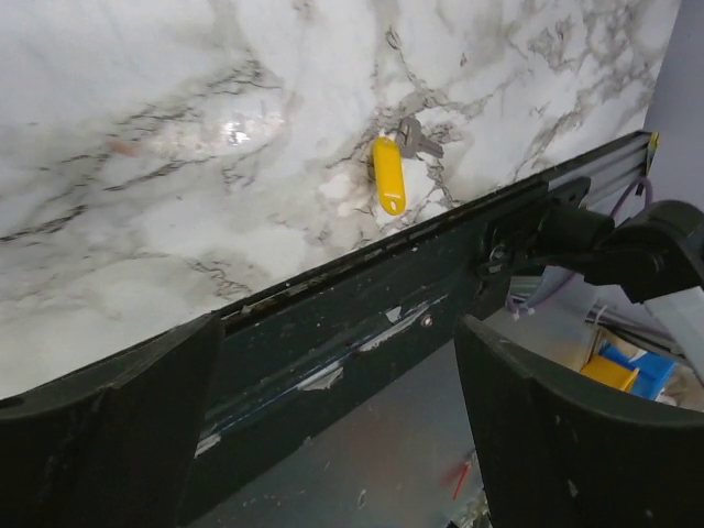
The correct sideways move for the gripper to avoid the yellow tag at (385, 151) is to the left.
Relative to the yellow tag at (385, 151), the small metal key at (411, 142) is, in the camera's directions, 2 cm to the right, 1 cm up and 2 cm forward.
